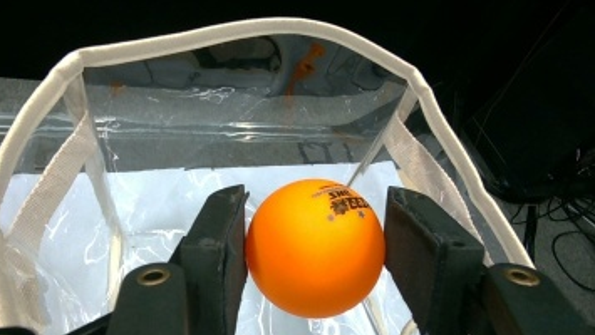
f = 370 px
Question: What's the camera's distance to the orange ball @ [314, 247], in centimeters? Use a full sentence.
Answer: As far as I can tell, the orange ball @ [314, 247] is 7.8 centimeters from the camera.

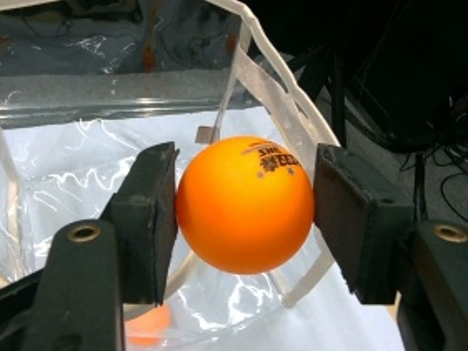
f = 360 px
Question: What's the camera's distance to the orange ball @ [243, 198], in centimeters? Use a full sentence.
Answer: As far as I can tell, the orange ball @ [243, 198] is 7.7 centimeters from the camera.

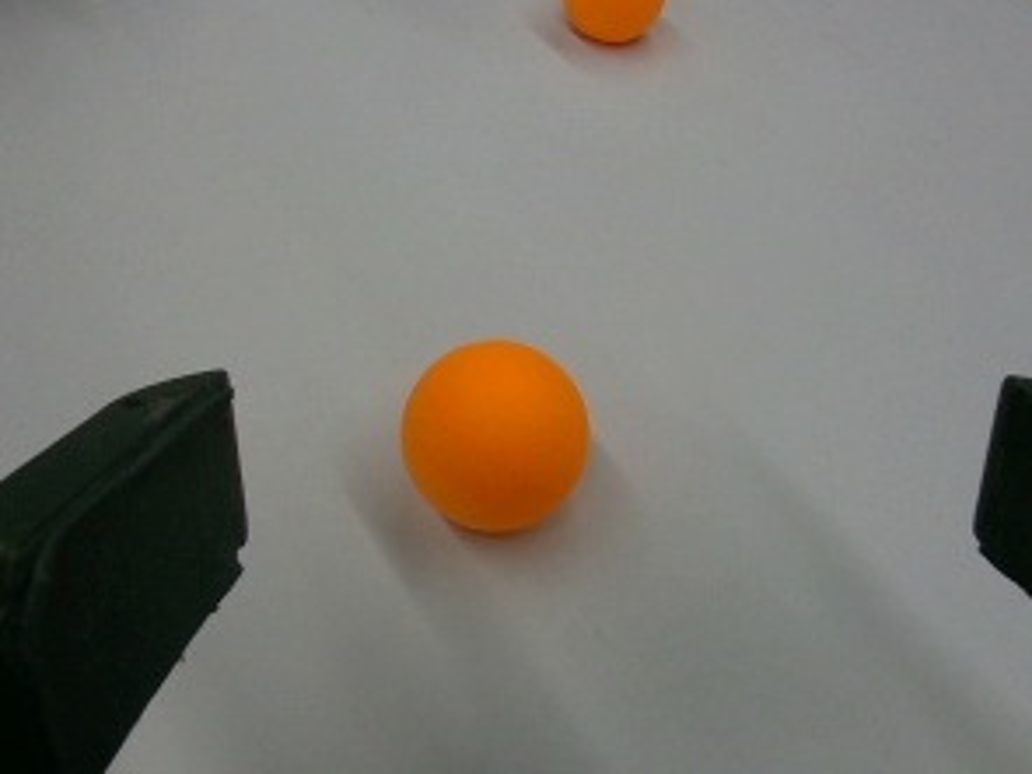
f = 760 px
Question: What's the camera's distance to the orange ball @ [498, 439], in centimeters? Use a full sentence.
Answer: As far as I can tell, the orange ball @ [498, 439] is 14.6 centimeters from the camera.

